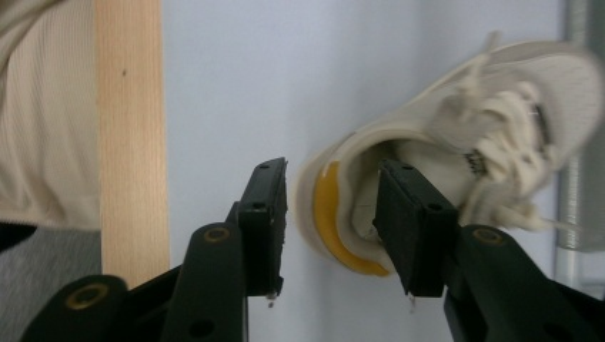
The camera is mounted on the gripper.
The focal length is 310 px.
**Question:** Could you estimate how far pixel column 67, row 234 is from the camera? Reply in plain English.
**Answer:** The camera sees pixel column 67, row 234 at a depth of 78.0 centimeters.

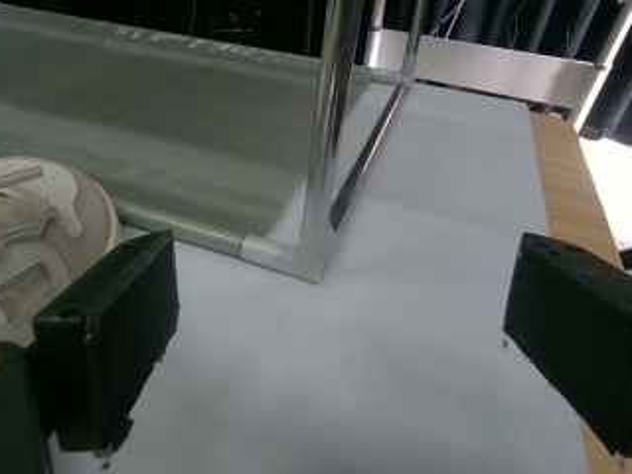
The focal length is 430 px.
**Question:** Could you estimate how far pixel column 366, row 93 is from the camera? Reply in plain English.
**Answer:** The camera sees pixel column 366, row 93 at a depth of 35.8 centimeters.

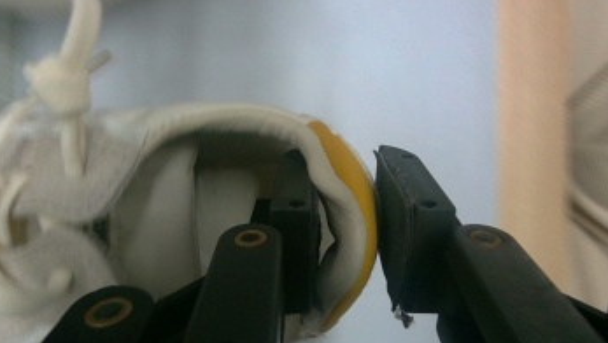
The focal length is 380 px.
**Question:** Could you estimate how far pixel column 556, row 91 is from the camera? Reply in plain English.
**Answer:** The camera sees pixel column 556, row 91 at a depth of 18.3 centimeters.

